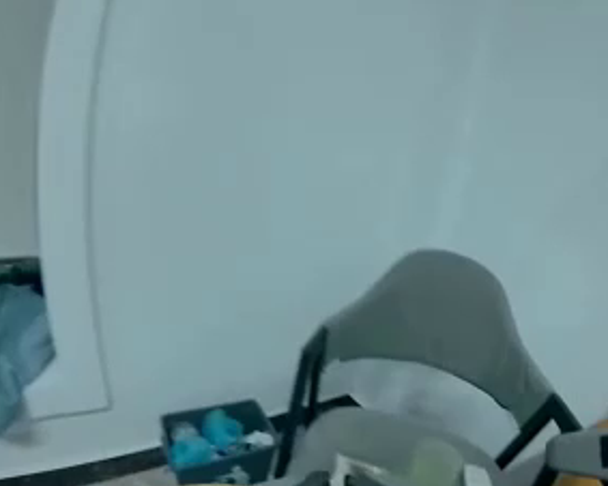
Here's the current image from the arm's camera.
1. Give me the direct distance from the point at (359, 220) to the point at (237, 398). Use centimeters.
65.0
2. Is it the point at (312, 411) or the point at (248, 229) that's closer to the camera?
point at (312, 411)
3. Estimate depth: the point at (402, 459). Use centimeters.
48.6
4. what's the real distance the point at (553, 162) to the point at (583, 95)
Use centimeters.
19.8
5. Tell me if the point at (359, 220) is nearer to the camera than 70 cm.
no
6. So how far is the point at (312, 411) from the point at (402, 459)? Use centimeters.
22.3
